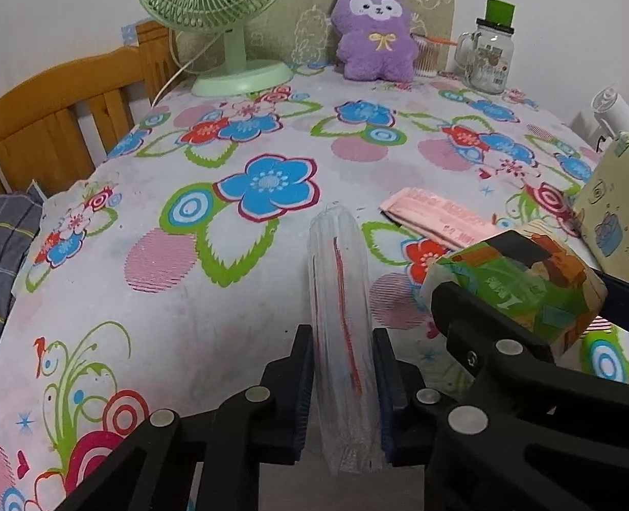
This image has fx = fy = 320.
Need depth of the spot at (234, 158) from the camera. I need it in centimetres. About 27.7 cm.
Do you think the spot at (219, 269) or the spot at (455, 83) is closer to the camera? It looks like the spot at (219, 269) is nearer.
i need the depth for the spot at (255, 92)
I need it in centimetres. About 41.8 cm.
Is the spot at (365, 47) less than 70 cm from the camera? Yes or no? Yes
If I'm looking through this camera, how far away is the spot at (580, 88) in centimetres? Maybe 52.4 cm.
